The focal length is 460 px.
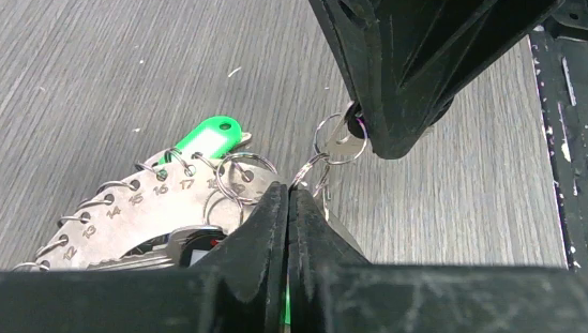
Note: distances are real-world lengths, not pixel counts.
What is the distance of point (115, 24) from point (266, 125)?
0.360ft

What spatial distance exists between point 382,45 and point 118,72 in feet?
0.565

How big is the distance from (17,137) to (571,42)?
0.326 m

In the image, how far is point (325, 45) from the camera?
0.883 ft

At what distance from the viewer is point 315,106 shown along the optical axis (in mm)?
247

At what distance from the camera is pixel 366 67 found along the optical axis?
0.399 ft

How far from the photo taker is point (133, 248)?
0.574 ft

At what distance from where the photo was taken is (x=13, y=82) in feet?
0.767

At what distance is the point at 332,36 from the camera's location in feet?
0.440

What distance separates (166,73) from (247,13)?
0.066 meters

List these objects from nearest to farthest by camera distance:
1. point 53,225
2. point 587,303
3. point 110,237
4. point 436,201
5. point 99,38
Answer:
point 587,303 → point 110,237 → point 53,225 → point 436,201 → point 99,38

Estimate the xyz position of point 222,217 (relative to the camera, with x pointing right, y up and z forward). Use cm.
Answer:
(-2.8, -2.0, 18.1)

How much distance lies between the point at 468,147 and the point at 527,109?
0.163 ft

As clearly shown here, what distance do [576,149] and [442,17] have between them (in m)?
0.172

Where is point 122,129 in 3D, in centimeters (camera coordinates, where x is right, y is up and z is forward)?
(-8.4, 1.9, 22.7)

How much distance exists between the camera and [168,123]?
0.231 m

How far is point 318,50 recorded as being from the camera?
0.267m

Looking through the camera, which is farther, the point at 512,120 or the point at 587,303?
the point at 512,120

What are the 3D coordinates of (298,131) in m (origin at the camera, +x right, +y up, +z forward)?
(0.002, 0.018, 0.238)

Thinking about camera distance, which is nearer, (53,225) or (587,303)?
(587,303)

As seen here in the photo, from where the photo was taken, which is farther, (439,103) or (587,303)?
(439,103)

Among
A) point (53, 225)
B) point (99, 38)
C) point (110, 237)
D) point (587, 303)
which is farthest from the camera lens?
point (99, 38)

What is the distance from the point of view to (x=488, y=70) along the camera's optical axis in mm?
273
